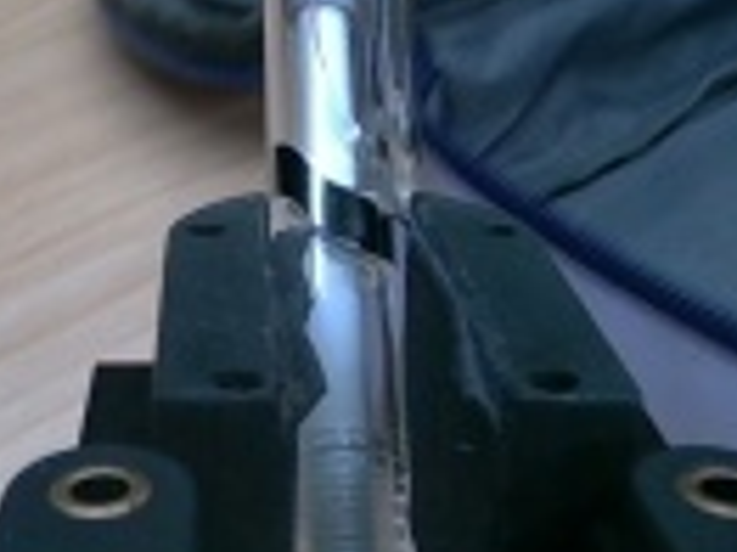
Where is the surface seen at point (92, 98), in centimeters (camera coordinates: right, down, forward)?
(-6.2, -3.9, 26.6)

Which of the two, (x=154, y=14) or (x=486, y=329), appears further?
(x=154, y=14)

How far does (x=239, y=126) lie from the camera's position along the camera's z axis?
26.4cm

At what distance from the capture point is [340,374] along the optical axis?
10.3 cm

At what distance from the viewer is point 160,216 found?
242 mm

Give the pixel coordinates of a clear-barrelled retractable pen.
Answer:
[334,2]

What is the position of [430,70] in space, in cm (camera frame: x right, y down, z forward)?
(1.1, -4.0, 23.9)

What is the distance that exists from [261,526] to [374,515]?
1.8 centimetres

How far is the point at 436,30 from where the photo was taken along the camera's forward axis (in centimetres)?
24.2

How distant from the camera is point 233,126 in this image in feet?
0.86

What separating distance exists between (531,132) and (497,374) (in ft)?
0.58

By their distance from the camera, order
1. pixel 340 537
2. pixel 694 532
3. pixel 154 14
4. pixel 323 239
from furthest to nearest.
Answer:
1. pixel 154 14
2. pixel 323 239
3. pixel 340 537
4. pixel 694 532

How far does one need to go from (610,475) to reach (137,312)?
15.8 cm

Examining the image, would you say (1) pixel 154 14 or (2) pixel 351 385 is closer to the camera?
(2) pixel 351 385

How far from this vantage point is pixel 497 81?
0.24 m

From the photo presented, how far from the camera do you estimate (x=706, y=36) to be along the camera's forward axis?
0.902ft

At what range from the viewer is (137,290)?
22.9 cm
